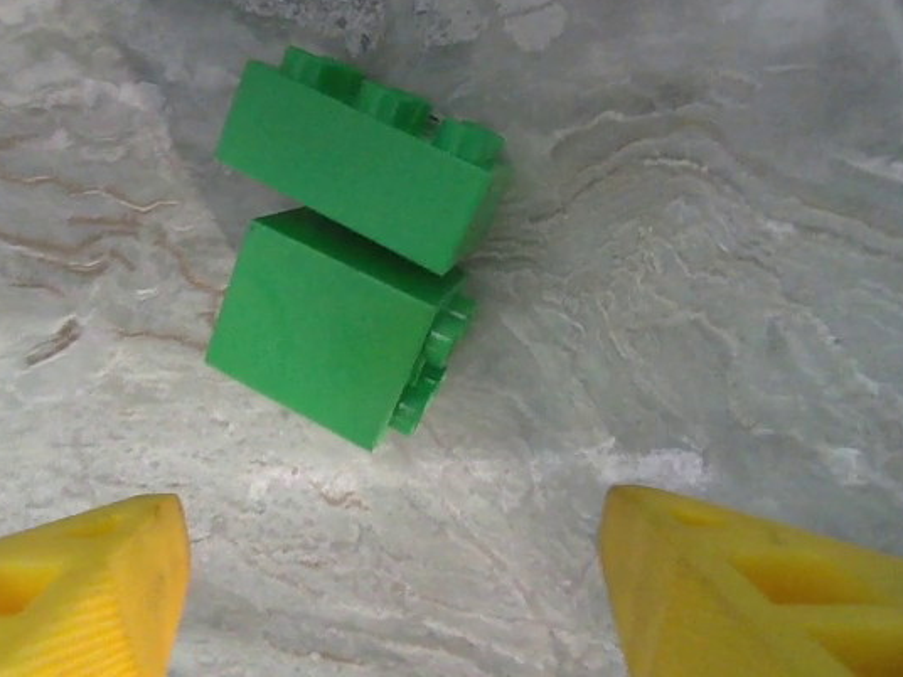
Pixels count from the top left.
(1) Where's the green lego at [336, 327] relative to the claw, left or right?
Solution: left
(2) How far off is the green lego at [336, 327] from whoever took this picture, in inches?
Solution: 5
